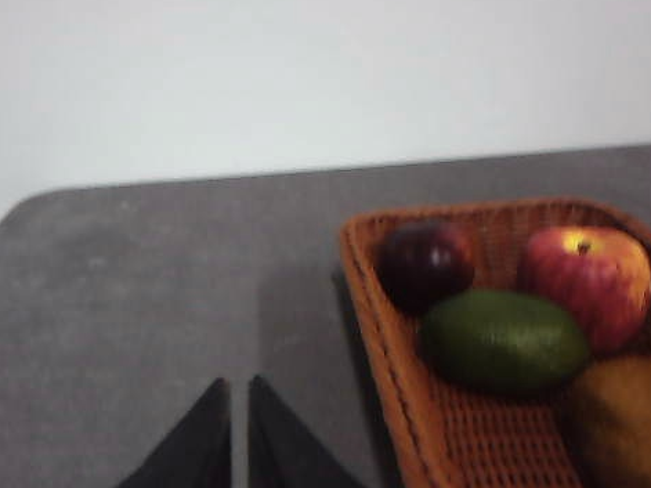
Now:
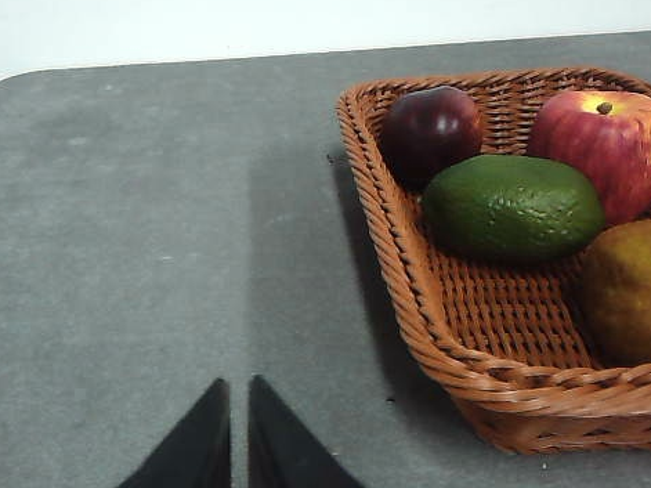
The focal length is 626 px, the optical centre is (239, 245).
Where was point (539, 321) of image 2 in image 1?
[535, 452]
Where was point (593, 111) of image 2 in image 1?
[574, 249]
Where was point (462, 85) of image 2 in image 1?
[453, 215]
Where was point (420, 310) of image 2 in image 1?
[419, 455]
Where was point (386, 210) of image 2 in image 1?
[385, 348]
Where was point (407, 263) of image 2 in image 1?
[405, 405]
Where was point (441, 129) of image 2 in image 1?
[435, 261]
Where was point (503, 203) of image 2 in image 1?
[495, 340]
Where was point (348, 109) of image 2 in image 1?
[348, 240]
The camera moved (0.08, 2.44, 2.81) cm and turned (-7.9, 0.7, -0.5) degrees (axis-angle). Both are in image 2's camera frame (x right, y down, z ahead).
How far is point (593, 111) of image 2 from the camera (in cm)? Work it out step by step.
Same point in image 1: (574, 249)
Lens distortion: small
Corrected for the turn = (574, 249) rotated by (7.9, -0.7, 0.5) degrees = (567, 165)
Parallax in y = 165 - 111 = 54 px
Pixels from centre = 165 - 245 = -80 px
Depth = (focal length × move down - pixels from centre × move ahead) / parallax = (626 × 2.44 - (-80) × 2.81) / 54 = (1527.44 - (-224.8)) / 54 = 1752.24 / 54 = 32.4 cm
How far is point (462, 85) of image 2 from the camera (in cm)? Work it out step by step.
Same point in image 1: (453, 215)
Lens distortion: small
Corrected for the turn = (453, 215) rotated by (7.9, -0.7, 0.5) degrees = (448, 130)
Parallax in y = 130 - 85 = 45 px
Pixels from centre = 130 - 245 = -115 px
Depth = (focal length × move down - pixels from centre × move ahead) / parallax = (626 × 2.44 - (-115) × 2.81) / 45 = (1527.44 - (-323.15)) / 45 = 1850.59 / 45 = 41.1 cm
